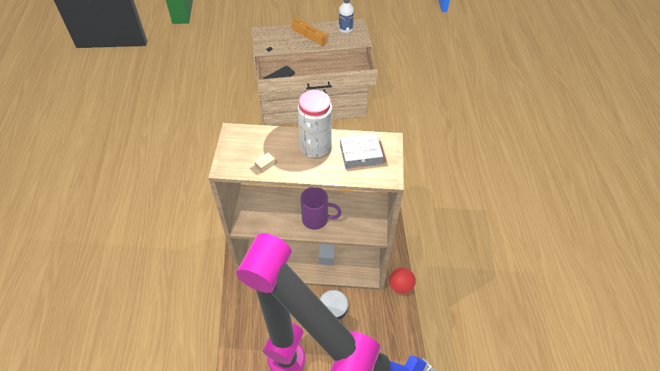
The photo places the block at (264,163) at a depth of 4 ft.
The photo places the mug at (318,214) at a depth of 4 ft.
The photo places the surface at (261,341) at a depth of 5 ft.
